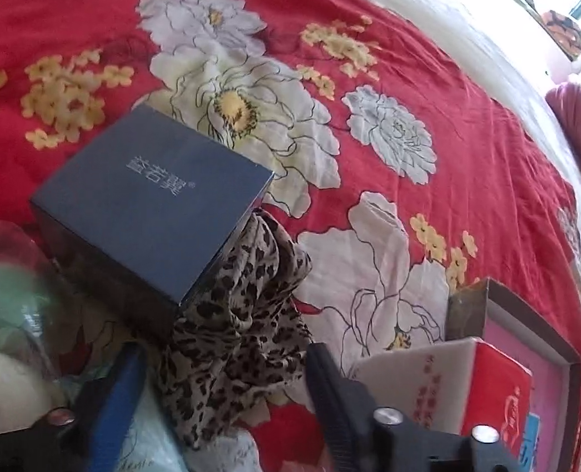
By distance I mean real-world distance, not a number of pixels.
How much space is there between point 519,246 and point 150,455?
37.6cm

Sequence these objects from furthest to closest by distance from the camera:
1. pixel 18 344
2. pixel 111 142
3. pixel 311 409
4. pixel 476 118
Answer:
1. pixel 476 118
2. pixel 311 409
3. pixel 111 142
4. pixel 18 344

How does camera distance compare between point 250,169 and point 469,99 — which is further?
point 469,99

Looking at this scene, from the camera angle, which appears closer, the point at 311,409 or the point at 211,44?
the point at 311,409

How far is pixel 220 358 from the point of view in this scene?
0.425ft

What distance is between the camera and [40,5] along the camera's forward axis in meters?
0.20

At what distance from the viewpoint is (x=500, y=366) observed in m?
0.12

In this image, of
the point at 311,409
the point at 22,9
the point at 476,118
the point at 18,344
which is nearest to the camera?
the point at 18,344

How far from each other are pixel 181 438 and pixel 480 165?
1.277 ft

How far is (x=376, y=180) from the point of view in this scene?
0.835 feet

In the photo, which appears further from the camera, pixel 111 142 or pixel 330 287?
pixel 330 287

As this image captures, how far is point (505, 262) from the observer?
0.962 ft

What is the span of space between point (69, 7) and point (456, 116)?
44.0 centimetres

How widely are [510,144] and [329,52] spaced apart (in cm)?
29.8

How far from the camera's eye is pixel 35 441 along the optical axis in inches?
2.02

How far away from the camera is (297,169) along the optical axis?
8.99 inches

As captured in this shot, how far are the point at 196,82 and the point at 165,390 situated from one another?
212 millimetres

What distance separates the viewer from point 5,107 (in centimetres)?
16.7

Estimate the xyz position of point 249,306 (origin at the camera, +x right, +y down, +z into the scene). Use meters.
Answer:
(-0.014, 0.024, 0.113)

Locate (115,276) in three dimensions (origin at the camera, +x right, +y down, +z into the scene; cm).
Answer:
(-6.3, 1.4, 11.1)

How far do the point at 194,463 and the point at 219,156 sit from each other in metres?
0.13

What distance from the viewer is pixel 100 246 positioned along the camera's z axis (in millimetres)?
104

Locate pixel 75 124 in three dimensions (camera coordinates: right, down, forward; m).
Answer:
(-0.137, -0.078, 0.185)
